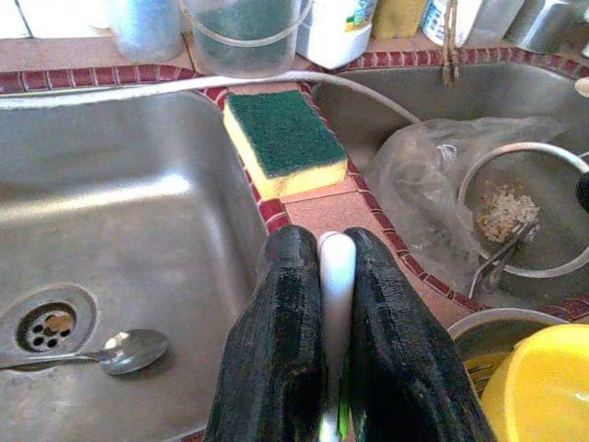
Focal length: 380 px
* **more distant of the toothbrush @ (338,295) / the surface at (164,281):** The surface at (164,281)
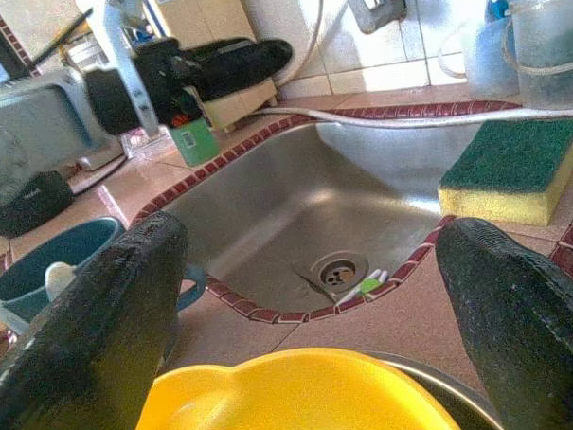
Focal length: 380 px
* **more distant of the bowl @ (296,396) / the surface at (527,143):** The surface at (527,143)
